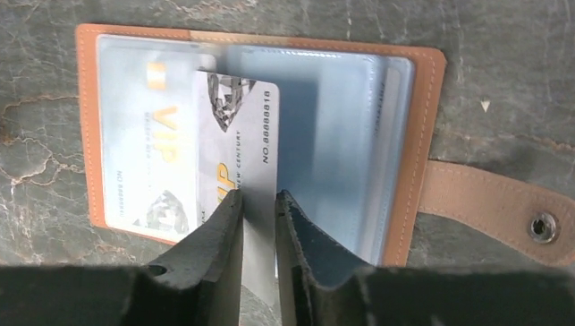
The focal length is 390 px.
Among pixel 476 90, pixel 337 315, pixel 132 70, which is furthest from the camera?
pixel 132 70

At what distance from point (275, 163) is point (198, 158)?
0.127 feet

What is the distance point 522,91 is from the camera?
13.8cm

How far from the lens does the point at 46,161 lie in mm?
207

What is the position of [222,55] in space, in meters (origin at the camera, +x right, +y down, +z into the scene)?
(-0.027, -0.044, 0.157)

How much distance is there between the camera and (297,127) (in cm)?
15.8

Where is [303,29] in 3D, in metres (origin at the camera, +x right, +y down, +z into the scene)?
(0.006, -0.053, 0.152)

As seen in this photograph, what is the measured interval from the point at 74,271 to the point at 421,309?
0.030 m

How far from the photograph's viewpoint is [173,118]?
168 mm

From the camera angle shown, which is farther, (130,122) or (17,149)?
(17,149)

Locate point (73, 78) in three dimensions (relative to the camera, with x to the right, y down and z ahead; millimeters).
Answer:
(-108, -43, 187)

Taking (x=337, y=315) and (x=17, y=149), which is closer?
(x=337, y=315)

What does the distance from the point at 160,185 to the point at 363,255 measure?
0.098m

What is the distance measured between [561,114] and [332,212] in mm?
89

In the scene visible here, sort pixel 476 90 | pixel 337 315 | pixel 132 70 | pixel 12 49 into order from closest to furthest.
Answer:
pixel 337 315 < pixel 476 90 < pixel 132 70 < pixel 12 49

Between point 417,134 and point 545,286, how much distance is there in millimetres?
119

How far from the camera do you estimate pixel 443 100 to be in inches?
5.74

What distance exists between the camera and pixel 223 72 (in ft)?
0.517

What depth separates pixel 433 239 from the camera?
0.161 meters

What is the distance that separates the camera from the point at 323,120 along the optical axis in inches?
6.09

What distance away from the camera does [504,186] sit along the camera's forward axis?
0.486 feet

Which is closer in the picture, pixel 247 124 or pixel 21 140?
pixel 247 124

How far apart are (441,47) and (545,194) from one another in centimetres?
6.5
